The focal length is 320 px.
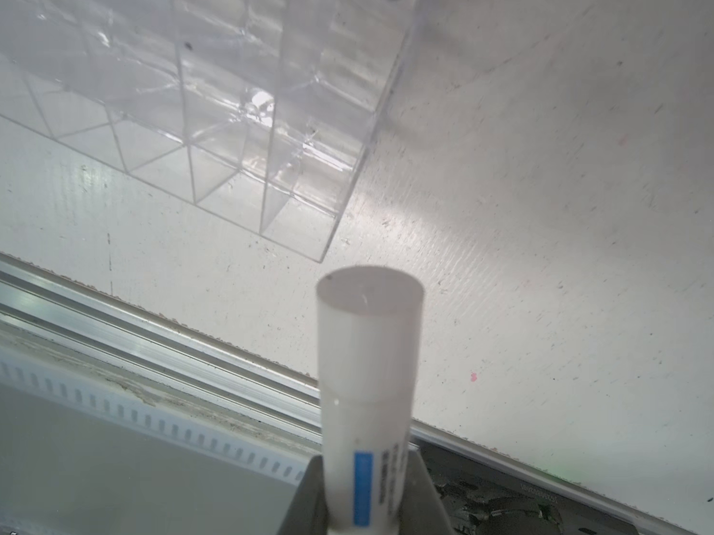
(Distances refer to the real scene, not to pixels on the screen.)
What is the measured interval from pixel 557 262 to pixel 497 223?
0.04 m

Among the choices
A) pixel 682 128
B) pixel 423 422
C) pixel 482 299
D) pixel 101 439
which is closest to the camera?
pixel 682 128

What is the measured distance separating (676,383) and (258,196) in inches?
9.76

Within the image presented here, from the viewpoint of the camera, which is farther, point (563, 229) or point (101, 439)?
point (101, 439)

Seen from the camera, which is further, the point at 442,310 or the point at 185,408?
the point at 185,408

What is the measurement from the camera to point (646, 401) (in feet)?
0.64

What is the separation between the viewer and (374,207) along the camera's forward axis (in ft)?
0.49

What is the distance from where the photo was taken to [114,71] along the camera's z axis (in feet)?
0.44

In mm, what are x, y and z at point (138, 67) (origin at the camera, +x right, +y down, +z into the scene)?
(-90, -76, 132)

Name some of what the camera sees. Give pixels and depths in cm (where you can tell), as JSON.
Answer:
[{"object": "white cap", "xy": [368, 368]}, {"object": "metal rail", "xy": [159, 338], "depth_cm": 21.2}]

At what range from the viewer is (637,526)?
0.844 feet

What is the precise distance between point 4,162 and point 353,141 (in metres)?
0.18

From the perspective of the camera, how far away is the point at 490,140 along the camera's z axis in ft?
0.44

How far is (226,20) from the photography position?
0.393 feet

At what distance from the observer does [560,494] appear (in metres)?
0.24

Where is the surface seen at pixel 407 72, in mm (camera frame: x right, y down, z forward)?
(19, -68, 124)

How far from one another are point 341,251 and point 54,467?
1.201 ft

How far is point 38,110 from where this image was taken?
146 millimetres
